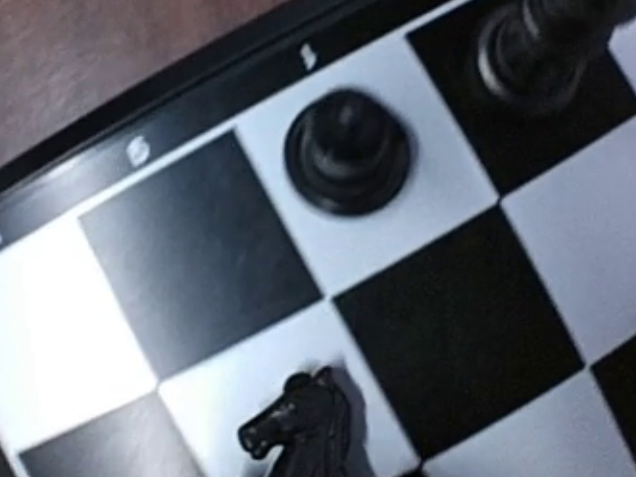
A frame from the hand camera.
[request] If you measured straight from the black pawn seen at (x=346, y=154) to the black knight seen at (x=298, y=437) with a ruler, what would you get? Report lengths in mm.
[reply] 44 mm
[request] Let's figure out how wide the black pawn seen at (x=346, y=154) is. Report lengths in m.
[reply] 0.019 m
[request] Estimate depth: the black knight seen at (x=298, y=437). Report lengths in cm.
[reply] 9.5 cm
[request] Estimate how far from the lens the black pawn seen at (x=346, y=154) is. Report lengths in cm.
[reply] 9.8 cm
